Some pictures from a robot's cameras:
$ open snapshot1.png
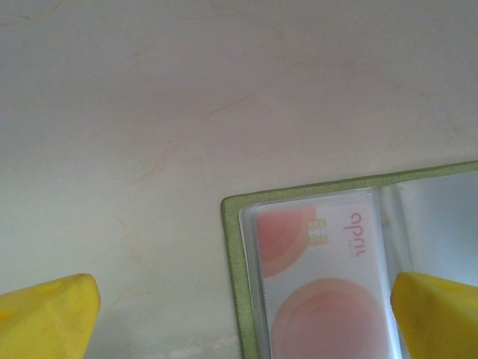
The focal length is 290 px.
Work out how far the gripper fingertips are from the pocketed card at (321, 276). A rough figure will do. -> about 2 inches
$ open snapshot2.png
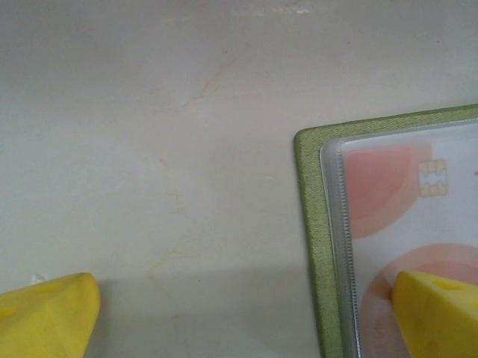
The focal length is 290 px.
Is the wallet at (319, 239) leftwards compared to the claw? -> no
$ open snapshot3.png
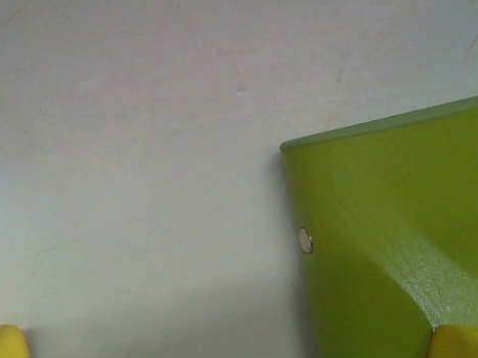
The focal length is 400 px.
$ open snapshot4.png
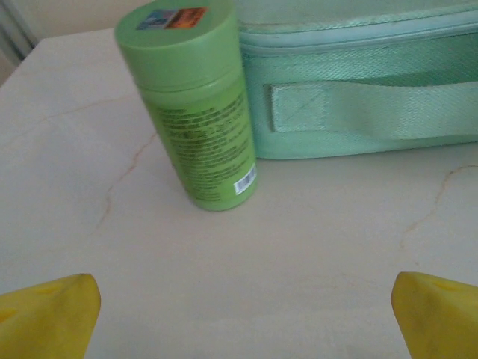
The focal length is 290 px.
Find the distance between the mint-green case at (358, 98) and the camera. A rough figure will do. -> about 6 inches
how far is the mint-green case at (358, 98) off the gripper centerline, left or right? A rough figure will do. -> right 2 inches
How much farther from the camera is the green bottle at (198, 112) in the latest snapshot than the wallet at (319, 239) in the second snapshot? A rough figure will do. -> 1 inch
